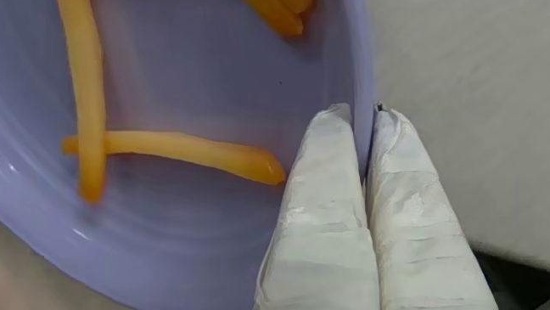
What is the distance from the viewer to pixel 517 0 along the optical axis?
0.200m

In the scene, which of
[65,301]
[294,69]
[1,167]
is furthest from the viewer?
[65,301]

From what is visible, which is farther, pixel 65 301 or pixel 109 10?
pixel 65 301

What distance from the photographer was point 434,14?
211mm

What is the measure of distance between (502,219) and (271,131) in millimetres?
139

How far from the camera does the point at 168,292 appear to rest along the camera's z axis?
19.5 cm

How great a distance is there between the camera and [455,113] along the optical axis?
0.232m

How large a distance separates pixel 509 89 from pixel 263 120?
10.9 centimetres

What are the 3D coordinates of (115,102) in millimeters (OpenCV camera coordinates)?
(-58, -19, 205)

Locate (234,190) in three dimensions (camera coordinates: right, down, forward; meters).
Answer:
(-0.014, 0.012, 0.191)

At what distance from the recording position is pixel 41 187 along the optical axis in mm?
217

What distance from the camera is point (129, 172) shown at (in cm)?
20.9

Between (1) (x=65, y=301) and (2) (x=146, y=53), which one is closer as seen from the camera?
(2) (x=146, y=53)

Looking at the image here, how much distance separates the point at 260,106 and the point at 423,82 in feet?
0.279

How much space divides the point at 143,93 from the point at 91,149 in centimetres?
2.7

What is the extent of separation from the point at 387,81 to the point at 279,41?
82 millimetres

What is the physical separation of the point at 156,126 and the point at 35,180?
0.056 m

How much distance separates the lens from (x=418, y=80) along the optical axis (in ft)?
0.748

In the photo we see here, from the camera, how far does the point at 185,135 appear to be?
0.190m

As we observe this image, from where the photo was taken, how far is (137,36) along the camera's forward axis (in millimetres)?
190

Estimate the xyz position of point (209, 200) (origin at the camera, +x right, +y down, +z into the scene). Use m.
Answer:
(-0.023, 0.016, 0.196)

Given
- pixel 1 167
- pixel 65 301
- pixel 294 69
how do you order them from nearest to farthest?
1. pixel 294 69
2. pixel 1 167
3. pixel 65 301
